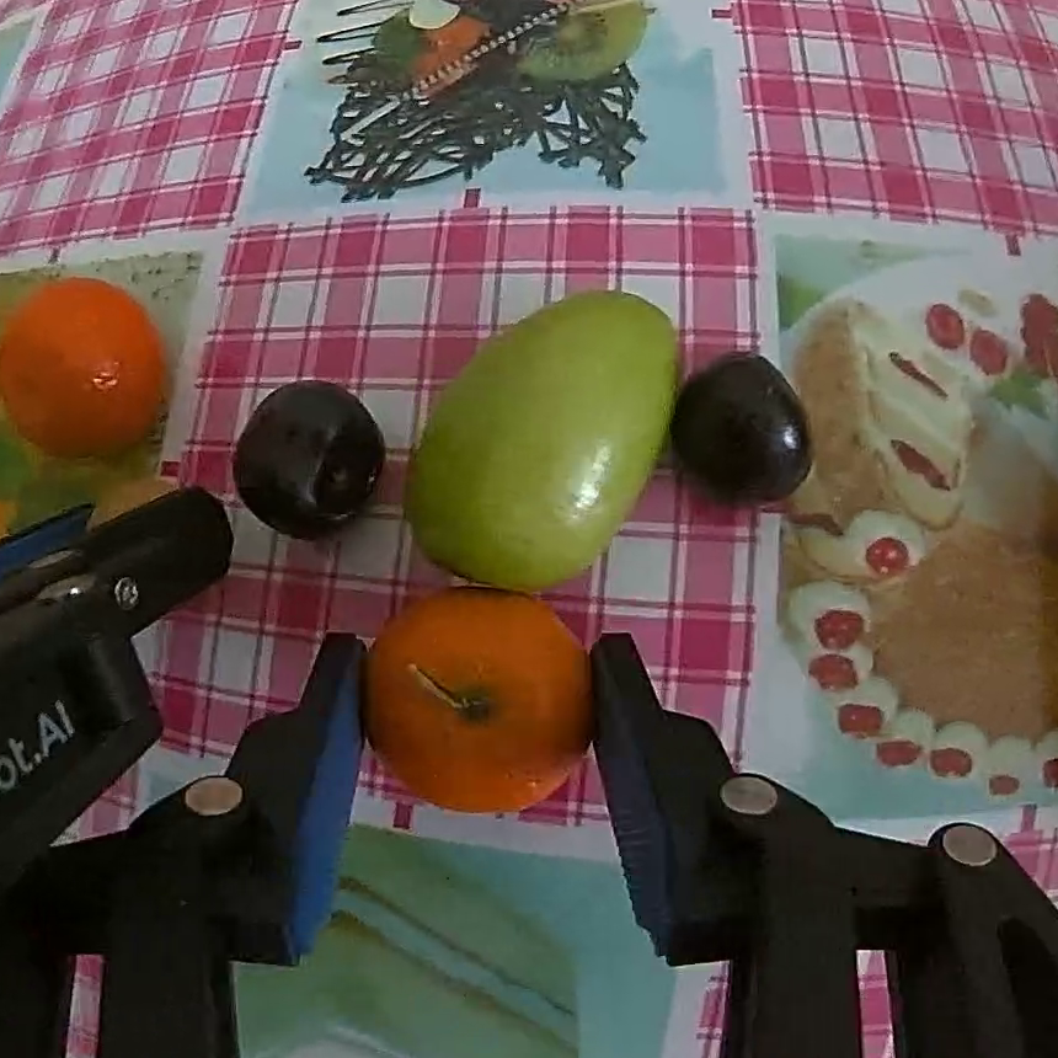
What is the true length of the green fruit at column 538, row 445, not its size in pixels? 0.053 m
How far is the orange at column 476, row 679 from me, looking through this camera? 0.107 m
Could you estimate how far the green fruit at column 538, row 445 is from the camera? 0.113 m
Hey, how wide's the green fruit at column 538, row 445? 0.035 m
